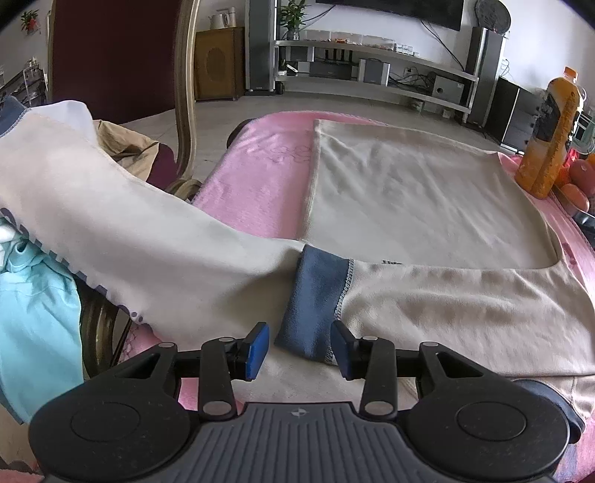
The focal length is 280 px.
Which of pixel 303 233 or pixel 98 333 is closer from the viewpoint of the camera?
pixel 98 333

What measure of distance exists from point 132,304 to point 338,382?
161 mm

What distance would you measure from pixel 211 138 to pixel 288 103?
77.8cm

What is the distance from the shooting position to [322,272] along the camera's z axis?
8.52 inches

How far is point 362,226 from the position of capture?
0.293m

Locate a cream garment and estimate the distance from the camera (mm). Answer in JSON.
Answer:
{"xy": [409, 185], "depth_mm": 362}

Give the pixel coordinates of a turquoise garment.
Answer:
(37, 315)

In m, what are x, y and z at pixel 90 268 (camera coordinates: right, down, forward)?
(-0.151, 0.005, 0.158)

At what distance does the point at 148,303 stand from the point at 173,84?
13.14 inches

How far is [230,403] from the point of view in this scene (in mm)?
63

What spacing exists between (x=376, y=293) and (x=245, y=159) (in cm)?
28.9

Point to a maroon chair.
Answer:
(111,56)

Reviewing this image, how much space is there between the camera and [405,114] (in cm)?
185.3

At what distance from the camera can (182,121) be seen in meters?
0.354

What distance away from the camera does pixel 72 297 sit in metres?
0.160

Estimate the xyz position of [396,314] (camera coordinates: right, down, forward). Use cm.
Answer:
(7.6, 4.1, 20.9)

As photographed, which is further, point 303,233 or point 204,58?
point 204,58

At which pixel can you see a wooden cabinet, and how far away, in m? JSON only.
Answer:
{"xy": [219, 63], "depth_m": 1.641}

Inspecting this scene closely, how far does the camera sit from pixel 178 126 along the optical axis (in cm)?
35.7

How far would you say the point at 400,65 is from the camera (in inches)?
68.09
